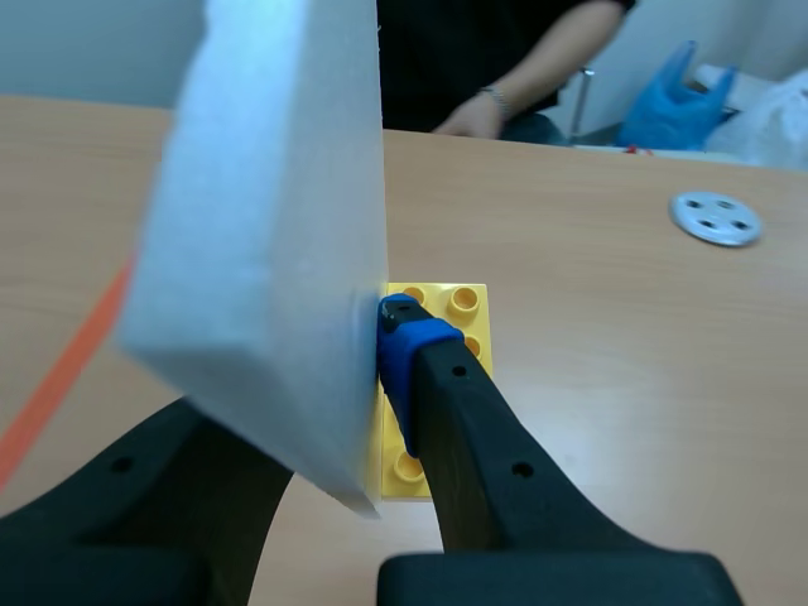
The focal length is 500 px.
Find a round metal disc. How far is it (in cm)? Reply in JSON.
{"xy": [716, 217], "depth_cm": 45.2}
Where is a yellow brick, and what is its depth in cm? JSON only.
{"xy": [476, 323], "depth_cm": 15.7}
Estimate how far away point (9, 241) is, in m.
0.389
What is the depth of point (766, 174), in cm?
51.6
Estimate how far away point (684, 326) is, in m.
0.366
